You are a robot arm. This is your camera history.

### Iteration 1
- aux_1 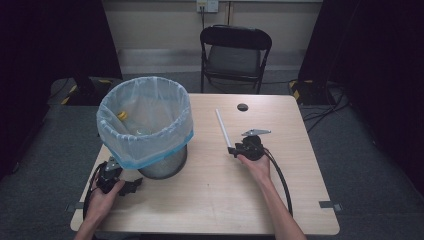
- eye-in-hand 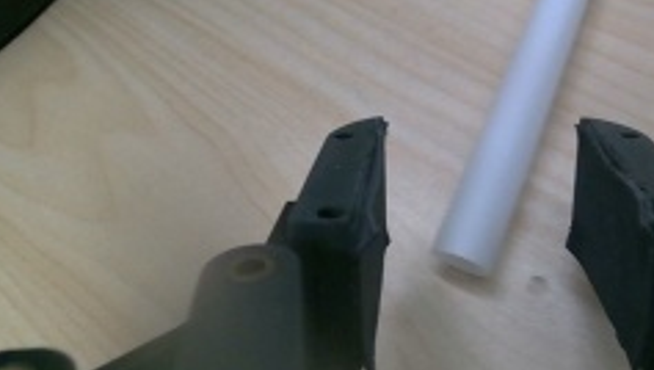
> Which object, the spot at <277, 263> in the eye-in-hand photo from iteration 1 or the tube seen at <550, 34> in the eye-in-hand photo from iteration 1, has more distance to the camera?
tube seen at <550, 34> in the eye-in-hand photo from iteration 1
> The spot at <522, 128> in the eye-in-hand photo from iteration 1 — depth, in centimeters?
12.3

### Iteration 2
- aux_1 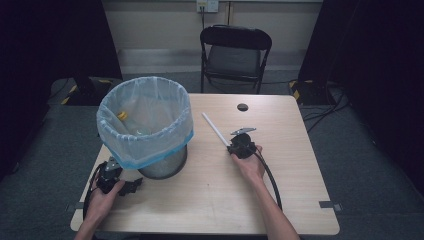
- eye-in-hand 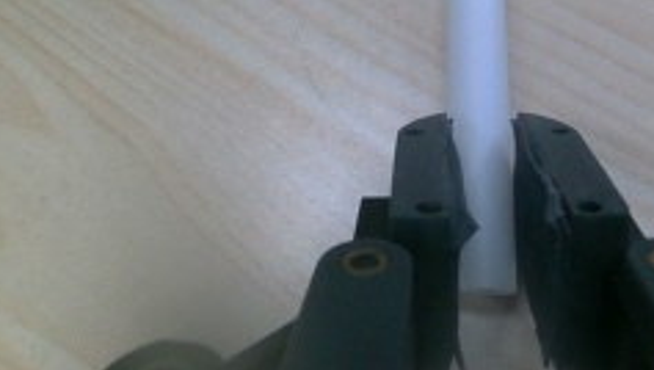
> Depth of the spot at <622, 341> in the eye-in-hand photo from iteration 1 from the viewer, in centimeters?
7.7
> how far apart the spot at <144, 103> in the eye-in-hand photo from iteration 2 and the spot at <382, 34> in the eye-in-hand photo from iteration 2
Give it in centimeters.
5.3
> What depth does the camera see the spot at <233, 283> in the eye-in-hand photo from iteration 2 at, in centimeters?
11.8
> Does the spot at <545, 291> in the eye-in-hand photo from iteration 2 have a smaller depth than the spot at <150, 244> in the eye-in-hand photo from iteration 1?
yes
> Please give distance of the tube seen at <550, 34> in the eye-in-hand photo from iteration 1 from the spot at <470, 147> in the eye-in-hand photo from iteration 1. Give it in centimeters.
3.3
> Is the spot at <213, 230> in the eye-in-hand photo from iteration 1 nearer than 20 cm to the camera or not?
yes
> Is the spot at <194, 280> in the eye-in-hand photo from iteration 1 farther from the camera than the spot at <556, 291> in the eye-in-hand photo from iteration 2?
yes
